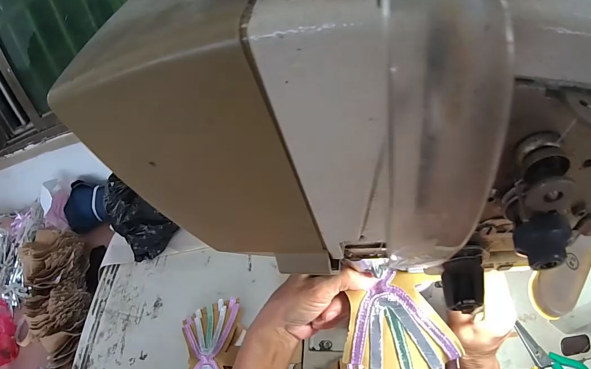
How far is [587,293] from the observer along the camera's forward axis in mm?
271

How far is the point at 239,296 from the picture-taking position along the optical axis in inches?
19.65

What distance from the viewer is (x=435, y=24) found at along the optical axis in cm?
6.3

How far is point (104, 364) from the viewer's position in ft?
1.52

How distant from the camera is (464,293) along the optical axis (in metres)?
0.14

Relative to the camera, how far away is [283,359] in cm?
29.6

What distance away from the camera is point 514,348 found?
0.35 metres

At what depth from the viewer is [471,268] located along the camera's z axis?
0.14m

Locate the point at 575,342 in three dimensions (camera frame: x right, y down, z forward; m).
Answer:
(0.383, 0.209, 0.318)

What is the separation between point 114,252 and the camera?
62.0 centimetres
